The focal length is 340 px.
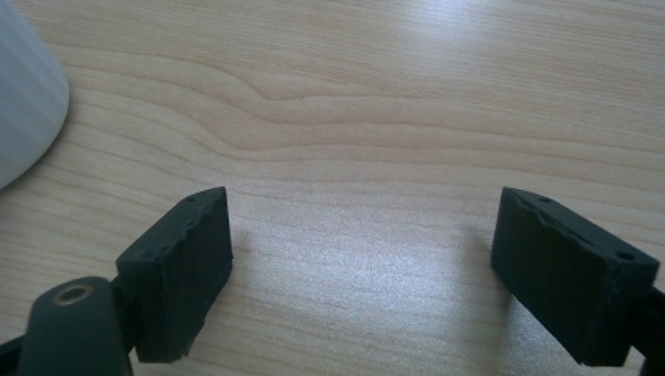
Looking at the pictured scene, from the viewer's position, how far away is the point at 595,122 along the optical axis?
5.09 inches

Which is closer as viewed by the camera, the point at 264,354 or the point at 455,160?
the point at 264,354

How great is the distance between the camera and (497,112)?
0.132m

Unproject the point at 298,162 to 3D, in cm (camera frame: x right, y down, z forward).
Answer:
(-1.2, -0.9, 12.2)

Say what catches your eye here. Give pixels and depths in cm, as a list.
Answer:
- mug (24, 101): 11.0 cm

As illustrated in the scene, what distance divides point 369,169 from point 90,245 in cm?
9.4

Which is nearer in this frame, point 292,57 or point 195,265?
point 195,265

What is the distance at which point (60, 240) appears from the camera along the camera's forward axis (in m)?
0.107

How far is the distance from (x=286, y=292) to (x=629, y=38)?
0.593ft

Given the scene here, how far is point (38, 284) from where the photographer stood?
101mm

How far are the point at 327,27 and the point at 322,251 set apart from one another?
0.343ft

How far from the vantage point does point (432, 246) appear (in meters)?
0.107

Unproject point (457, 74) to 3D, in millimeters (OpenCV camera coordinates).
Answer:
(52, -47, 141)

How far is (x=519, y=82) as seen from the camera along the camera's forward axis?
0.455 ft

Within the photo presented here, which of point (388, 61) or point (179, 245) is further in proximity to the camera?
point (388, 61)

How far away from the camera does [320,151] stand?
4.88 inches

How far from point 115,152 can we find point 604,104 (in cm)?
18.8

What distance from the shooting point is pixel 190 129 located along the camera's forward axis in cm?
12.9
